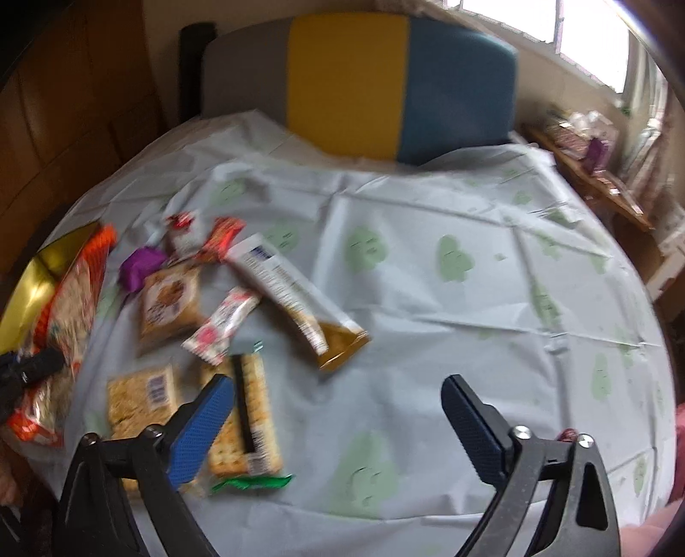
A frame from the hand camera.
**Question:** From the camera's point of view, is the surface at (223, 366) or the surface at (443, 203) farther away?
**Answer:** the surface at (443, 203)

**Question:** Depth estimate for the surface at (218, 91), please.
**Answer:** 26 inches from the camera.

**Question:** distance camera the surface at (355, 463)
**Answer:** 6 inches.

